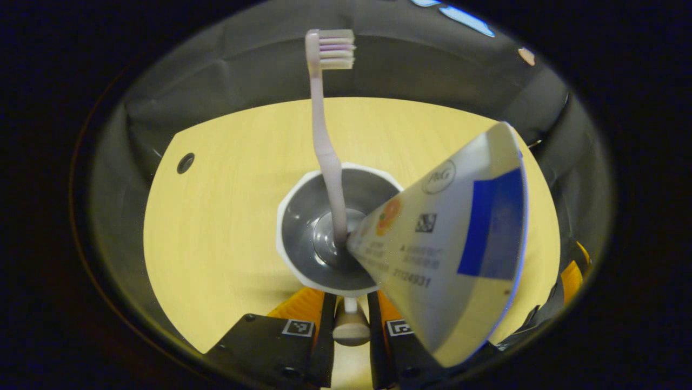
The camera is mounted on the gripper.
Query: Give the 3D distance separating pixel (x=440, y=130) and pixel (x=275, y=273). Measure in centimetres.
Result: I'd say 46.6 centimetres.
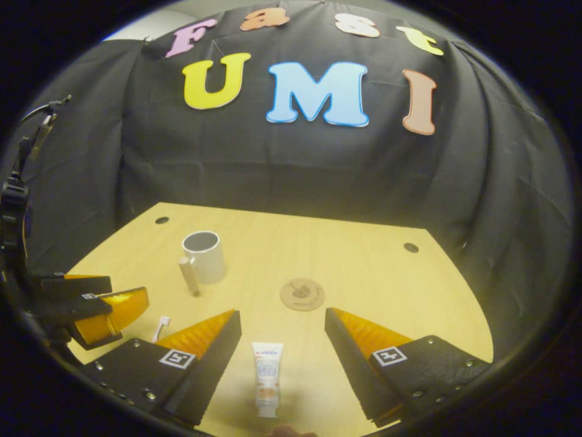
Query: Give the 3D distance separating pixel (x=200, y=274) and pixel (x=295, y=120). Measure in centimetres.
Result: I'd say 63.3 centimetres.
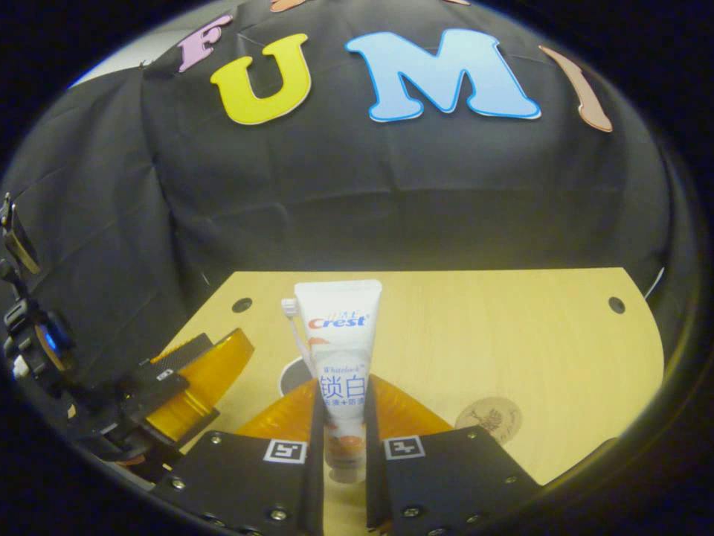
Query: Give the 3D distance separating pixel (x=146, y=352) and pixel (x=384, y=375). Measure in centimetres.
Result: I'd say 111.6 centimetres.
